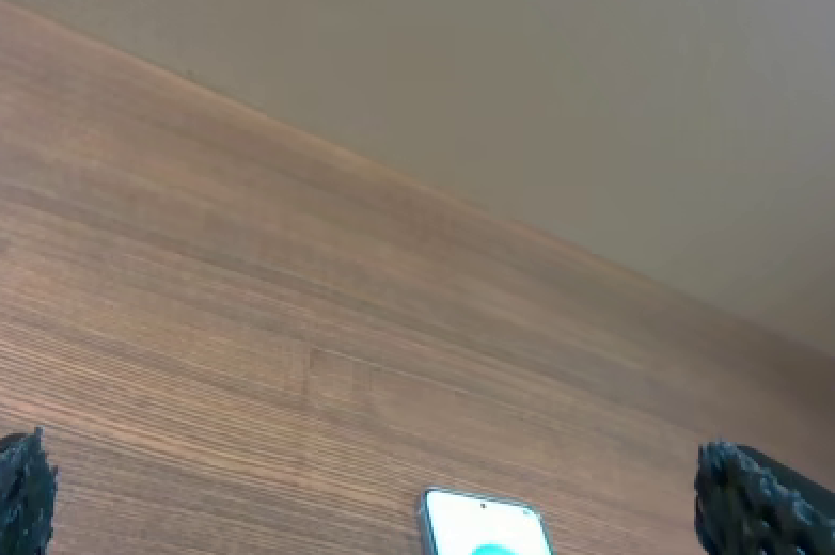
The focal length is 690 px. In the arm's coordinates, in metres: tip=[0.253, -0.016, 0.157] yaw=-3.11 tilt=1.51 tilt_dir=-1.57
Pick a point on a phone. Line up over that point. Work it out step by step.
Phone: at (487, 551)
Where the gripper would land: below the picture
Offset right in the picture ≈ 0.137 m
Offset up in the picture ≈ 0.138 m
Picture right, in the arm's axes = (cos(yaw), sin(yaw)) = (cos(-3.11), sin(-3.11)) = (-1.000, -0.032)
Picture up, in the arm's axes = (-sin(yaw), cos(yaw)) = (0.032, -1.000)
Move = offset right · picture right + offset up · picture up = 0.137 · (-1.000, -0.032) + 0.138 · (0.032, -1.000) = (-0.133, -0.142) m
Target = tip + move = (0.253, -0.016) + (-0.133, -0.142) = (0.120, -0.158) m
Distance to move = √((-0.133)² + (-0.142)²) = 0.195 m
Lined up to begin with (within 0.02 m)? 0.195 ≥ 0.02, so no
